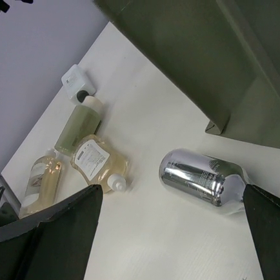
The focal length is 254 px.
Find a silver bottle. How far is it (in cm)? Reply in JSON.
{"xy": [201, 177], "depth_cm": 34.1}
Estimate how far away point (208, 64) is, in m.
0.27
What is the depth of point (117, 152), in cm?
51.7
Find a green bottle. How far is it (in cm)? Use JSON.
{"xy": [80, 126], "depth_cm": 60.9}
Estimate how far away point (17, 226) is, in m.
0.09
